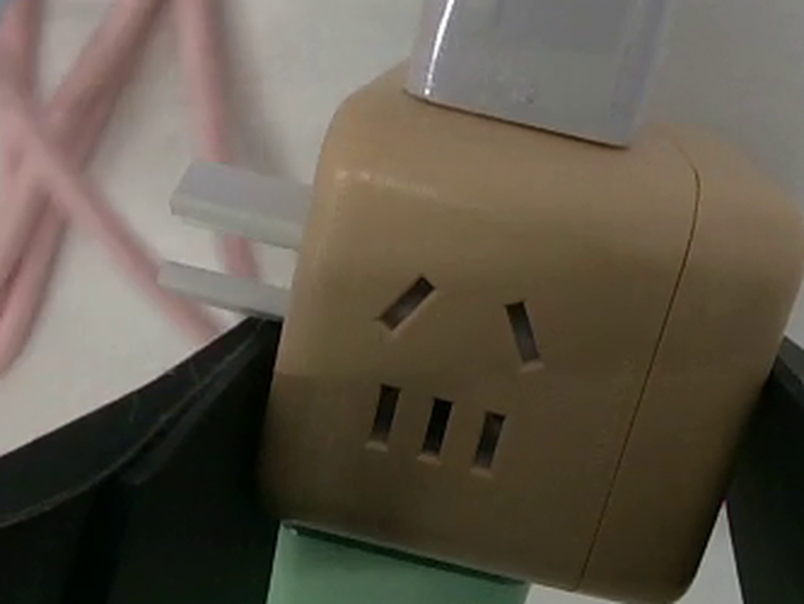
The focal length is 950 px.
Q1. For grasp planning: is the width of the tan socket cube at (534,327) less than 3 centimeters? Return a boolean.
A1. false

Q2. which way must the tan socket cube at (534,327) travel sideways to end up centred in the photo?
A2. left

